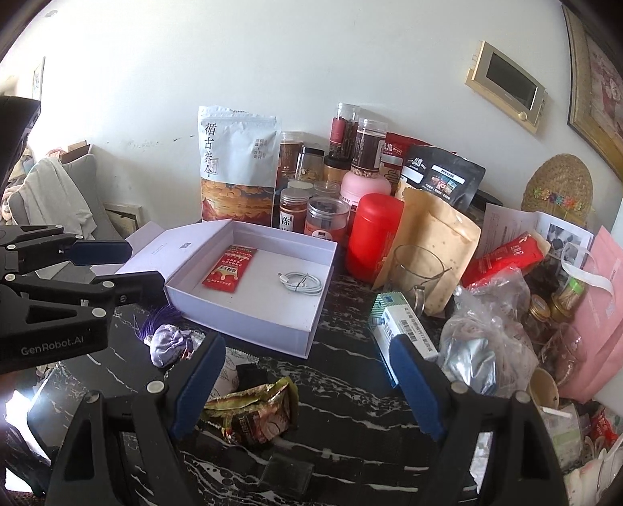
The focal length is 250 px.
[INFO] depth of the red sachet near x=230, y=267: 43.7 cm.
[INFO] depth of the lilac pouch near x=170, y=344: 25.5 cm.
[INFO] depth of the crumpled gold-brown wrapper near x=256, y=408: 19.2 cm.
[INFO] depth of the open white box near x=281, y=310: 38.2 cm.
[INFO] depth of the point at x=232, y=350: 28.4 cm.
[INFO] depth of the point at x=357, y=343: 35.1 cm.
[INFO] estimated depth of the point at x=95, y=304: 7.5 cm.
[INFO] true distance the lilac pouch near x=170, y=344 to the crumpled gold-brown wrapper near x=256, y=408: 14.4 cm.
